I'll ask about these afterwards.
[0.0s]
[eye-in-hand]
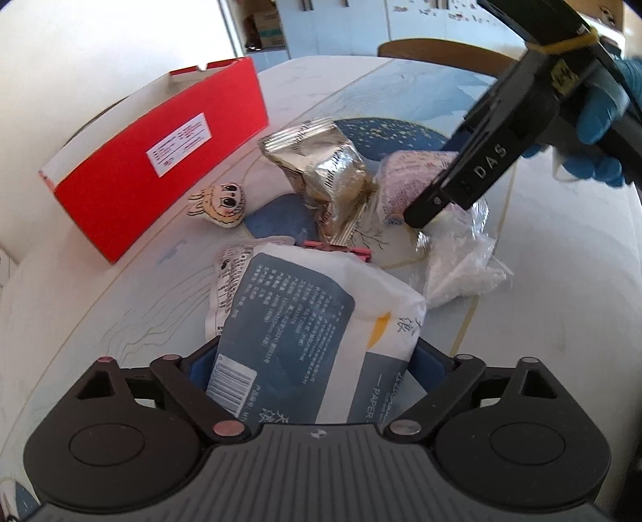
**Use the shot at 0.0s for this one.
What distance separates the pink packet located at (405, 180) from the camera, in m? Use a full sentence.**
From where the picture was taken, the pink packet located at (405, 180) is about 0.202 metres away.

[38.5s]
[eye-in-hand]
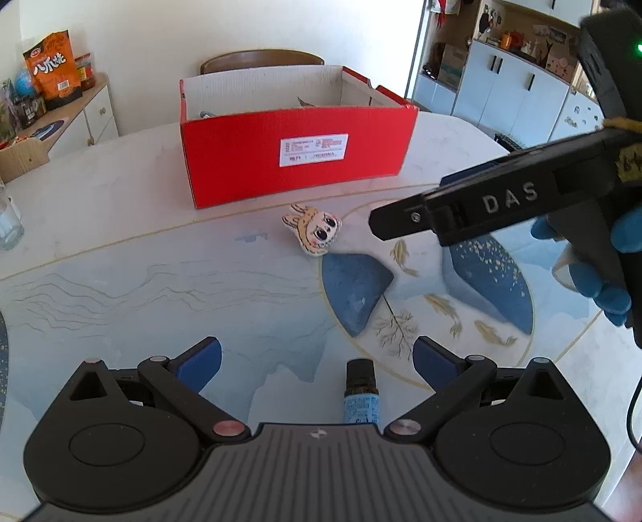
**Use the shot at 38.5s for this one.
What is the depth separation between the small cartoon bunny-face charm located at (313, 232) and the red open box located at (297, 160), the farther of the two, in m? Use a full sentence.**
With the small cartoon bunny-face charm located at (313, 232) set to zero depth, the red open box located at (297, 160) sits at 0.045 metres.

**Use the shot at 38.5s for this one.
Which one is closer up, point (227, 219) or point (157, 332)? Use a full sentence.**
Weighing point (227, 219) against point (157, 332) for camera distance, the nearer is point (157, 332).

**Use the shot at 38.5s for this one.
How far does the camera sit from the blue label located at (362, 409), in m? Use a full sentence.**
The camera depth at the blue label located at (362, 409) is 0.176 metres.

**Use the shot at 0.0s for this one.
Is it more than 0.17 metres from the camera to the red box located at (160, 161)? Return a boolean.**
True

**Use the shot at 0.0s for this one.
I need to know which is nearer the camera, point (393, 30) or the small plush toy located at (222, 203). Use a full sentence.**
Measured from the camera, the closer of point (393, 30) and the small plush toy located at (222, 203) is the small plush toy located at (222, 203).

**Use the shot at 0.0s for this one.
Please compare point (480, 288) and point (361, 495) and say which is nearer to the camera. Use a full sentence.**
For point (480, 288) versus point (361, 495), closer to the camera is point (361, 495).

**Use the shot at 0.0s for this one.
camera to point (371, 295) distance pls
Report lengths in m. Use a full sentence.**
From where the picture was taken, point (371, 295) is about 0.134 metres away.

